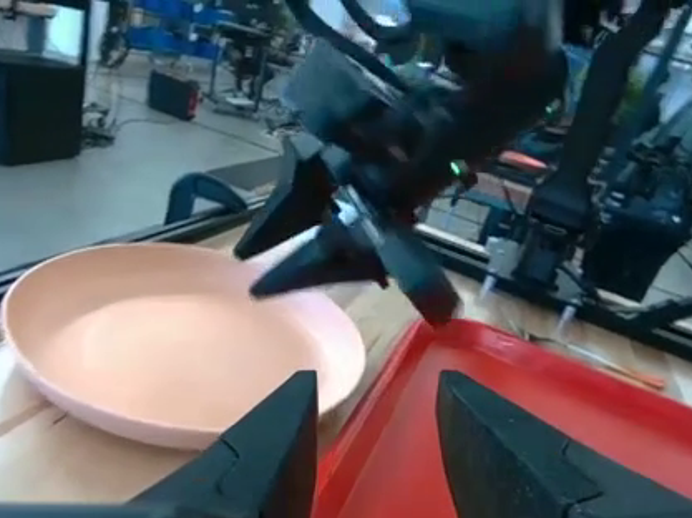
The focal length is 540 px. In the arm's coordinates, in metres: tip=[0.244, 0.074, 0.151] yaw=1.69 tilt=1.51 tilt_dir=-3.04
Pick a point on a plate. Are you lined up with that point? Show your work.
Plate: at (168, 339)
Going straight down, the gripper lands: below the image
Gap right in the image: about -0.105 m
Gap up in the image: about 0.279 m
Image right, in the arm's axes = (cos(yaw), sin(yaw)) = (cos(1.69), sin(1.69)) = (-0.119, 0.993)
Image up, in the arm's axes = (-sin(yaw), cos(yaw)) = (-0.993, -0.119)
Move = gap right * image right + gap up * image up = -0.105 * (-0.119, 0.993) + 0.279 * (-0.993, -0.119) = (-0.265, -0.137) m
Target = tip + move = (0.244, 0.074) + (-0.265, -0.137) = (-0.021, -0.063) m
Length of the move = sqrt((-0.265)^2 + (-0.137)^2) = 0.298 m
Lined up (within 0.02 m)? 0.298 >= 0.02, so no
